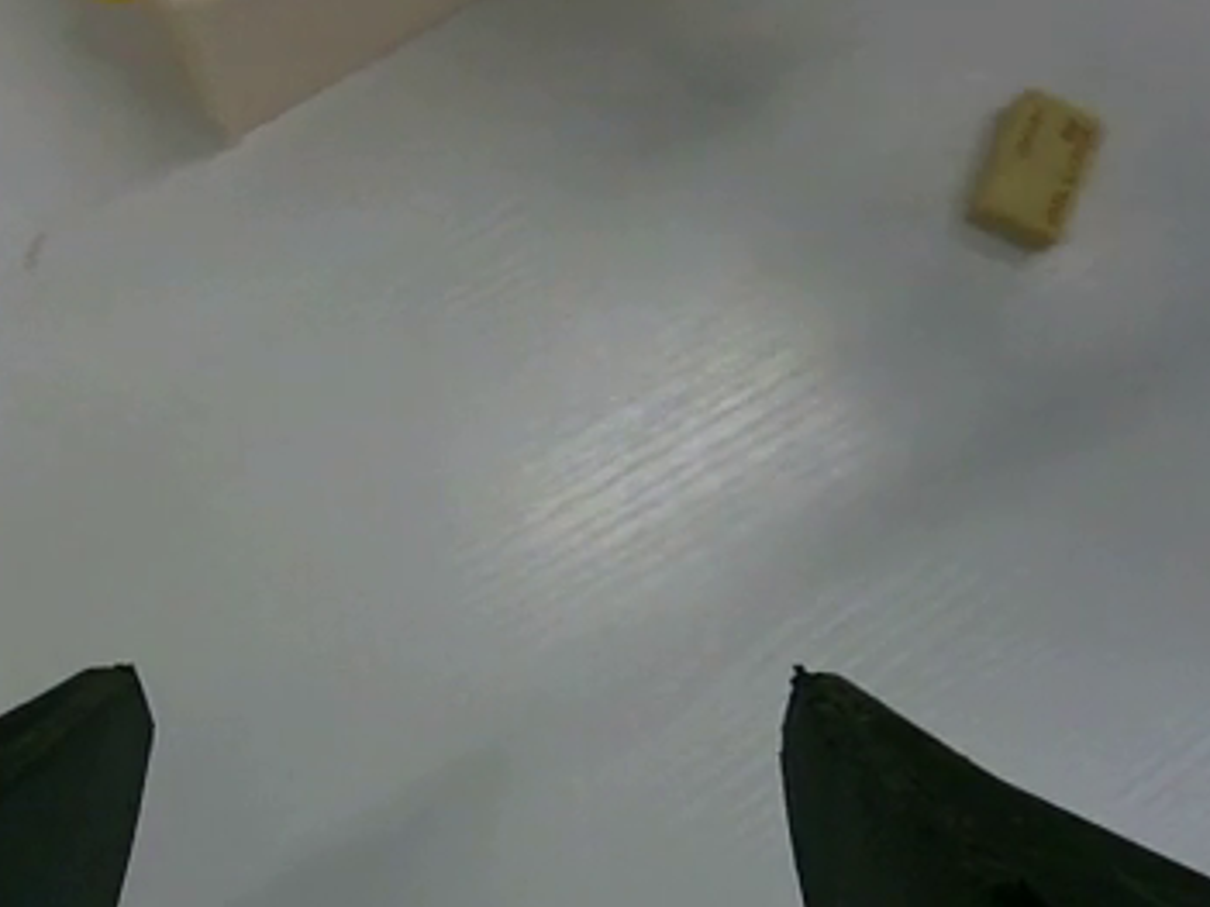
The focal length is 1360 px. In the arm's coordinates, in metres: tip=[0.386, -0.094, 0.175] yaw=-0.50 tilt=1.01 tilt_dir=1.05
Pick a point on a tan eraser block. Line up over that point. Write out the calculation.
Tan eraser block: at (1046, 139)
Spot straight below the gripper: (449, 716)
Offset right in the image ~ 0.142 m
Offset up in the image ~ 0.136 m
Image right, in the arm's axes = (cos(yaw), sin(yaw)) = (cos(-0.50), sin(-0.50)) = (0.878, -0.479)
Image up, in the arm's axes = (-sin(yaw), cos(yaw)) = (0.479, 0.878)
Move = offset right * image right + offset up * image up = 0.142 * (0.878, -0.479) + 0.136 * (0.479, 0.878) = (0.190, 0.051) m
New position = tip + move = (0.386, -0.094) + (0.190, 0.051) = (0.576, -0.043) m
Length of the move = sqrt(0.190**2 + 0.051**2) = 0.197 m
Lined up to begin with (within 0.02 m)? 0.197 >= 0.02, so no
